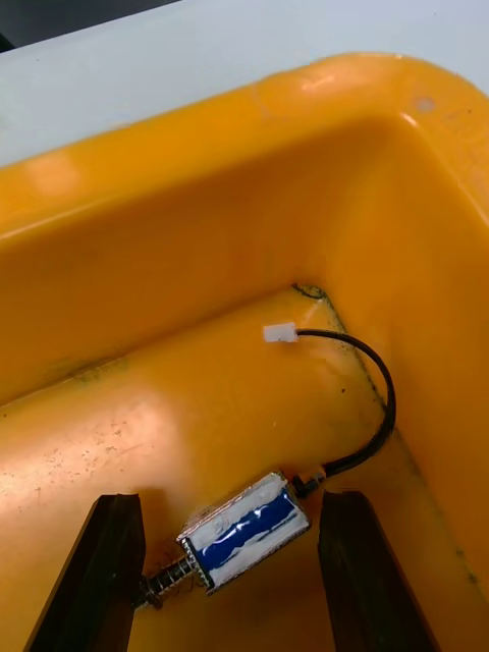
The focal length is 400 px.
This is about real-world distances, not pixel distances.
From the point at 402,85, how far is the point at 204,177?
41mm

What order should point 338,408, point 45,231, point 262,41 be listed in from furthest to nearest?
point 262,41 > point 338,408 > point 45,231

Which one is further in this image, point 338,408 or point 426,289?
point 338,408

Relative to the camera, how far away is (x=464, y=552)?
4.27 inches

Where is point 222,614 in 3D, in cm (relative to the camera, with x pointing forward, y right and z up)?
(10.3, -0.3, -7.8)

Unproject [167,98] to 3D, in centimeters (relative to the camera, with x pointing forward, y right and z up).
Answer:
(16.2, -2.7, 8.9)

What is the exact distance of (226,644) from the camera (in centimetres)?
10.1

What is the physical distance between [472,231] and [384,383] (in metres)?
0.062

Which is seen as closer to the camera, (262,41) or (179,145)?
(179,145)

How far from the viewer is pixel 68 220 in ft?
0.220

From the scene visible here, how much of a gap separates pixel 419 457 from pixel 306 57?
16.3 cm

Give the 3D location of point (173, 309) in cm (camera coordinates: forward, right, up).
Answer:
(11.2, -1.7, 0.2)

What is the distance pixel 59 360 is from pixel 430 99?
106mm

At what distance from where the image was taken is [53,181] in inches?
2.65

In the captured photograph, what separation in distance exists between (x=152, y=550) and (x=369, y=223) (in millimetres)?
102

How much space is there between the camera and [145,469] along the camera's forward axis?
0.115m

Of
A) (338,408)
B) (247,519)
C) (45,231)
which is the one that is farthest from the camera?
(338,408)

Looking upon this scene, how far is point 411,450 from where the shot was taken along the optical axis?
0.384 ft

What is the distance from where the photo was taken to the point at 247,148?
0.231ft

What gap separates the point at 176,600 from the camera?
104 mm

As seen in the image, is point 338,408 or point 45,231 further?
point 338,408

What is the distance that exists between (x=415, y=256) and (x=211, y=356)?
0.067 metres

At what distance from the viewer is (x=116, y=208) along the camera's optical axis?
0.069 meters
